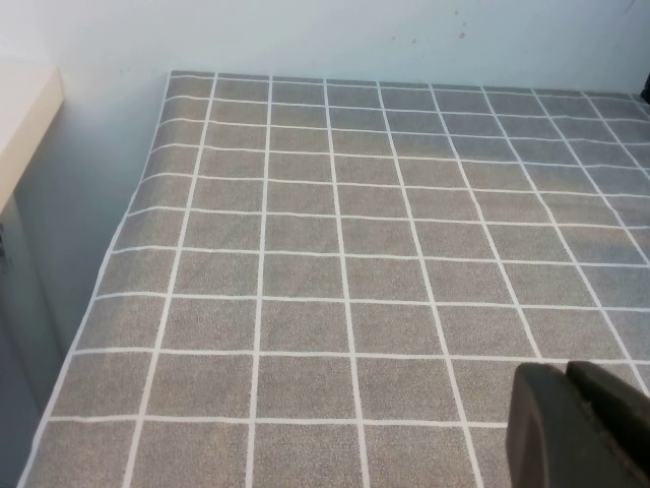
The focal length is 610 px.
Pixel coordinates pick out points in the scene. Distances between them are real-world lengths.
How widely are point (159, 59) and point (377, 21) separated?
0.203m

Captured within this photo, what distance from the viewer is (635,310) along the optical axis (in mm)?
376

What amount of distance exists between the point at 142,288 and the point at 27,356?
421mm

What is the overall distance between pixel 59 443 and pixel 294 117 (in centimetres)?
34.3

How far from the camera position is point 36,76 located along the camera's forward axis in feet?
1.790

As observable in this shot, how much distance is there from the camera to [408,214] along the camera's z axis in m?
0.436

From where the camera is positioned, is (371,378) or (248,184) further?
(248,184)

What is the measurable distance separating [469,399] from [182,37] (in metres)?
0.419

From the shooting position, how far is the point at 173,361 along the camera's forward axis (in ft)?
1.026

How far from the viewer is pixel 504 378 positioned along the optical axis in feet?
1.070

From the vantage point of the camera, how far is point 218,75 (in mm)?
585

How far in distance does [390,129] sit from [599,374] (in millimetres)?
448

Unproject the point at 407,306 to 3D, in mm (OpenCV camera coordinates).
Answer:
(50, 29, 361)

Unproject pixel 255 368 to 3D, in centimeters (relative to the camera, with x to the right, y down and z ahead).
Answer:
(-3.4, 5.7, 31.4)

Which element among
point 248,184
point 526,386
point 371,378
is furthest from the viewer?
point 248,184

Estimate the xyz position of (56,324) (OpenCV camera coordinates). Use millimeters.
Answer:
(-328, 83, 769)

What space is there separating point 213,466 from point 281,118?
0.336 m

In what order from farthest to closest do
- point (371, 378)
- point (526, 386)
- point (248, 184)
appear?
point (248, 184)
point (371, 378)
point (526, 386)

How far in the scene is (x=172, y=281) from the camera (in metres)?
0.358

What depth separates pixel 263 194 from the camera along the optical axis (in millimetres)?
438

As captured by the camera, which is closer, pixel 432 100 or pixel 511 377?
pixel 511 377

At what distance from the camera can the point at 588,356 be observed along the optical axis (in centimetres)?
34.4
